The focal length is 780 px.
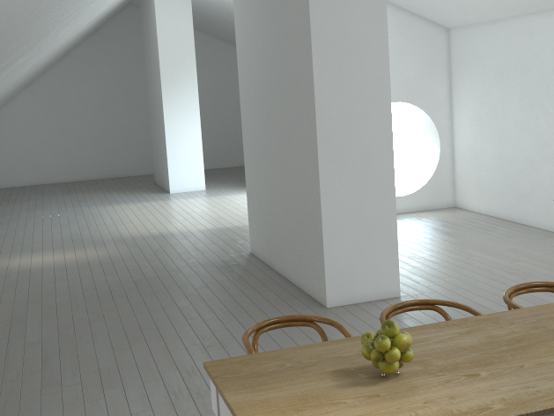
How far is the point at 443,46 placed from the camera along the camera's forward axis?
36.7 feet

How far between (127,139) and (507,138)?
11152 mm

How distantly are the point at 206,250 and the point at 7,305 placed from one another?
263cm

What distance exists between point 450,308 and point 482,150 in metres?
4.66

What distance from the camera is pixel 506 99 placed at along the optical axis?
9.95 m

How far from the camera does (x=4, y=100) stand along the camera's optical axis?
1635 cm

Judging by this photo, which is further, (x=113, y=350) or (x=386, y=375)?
(x=113, y=350)

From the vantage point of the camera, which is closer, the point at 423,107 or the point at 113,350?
the point at 113,350

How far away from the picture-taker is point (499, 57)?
32.8 ft

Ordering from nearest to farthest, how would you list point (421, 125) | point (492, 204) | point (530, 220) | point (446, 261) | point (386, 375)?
point (386, 375) < point (446, 261) < point (530, 220) < point (492, 204) < point (421, 125)

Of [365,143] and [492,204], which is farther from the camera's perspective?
[492,204]

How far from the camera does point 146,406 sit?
496cm

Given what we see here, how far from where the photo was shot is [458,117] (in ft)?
36.7

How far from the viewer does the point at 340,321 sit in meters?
6.41

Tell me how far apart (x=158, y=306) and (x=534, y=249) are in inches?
161

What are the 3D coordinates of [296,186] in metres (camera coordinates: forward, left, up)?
(7.31, -0.18, 0.20)

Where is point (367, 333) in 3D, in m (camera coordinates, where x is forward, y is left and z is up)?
(3.07, -0.36, -0.49)

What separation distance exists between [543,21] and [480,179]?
8.36 ft

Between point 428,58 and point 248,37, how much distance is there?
373 cm

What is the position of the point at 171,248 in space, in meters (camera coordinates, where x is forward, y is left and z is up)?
(9.93, 1.33, -0.50)

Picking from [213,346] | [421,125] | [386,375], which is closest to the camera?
[386,375]

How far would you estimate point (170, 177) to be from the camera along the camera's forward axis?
15.3 metres

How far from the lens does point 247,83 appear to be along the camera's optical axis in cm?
863
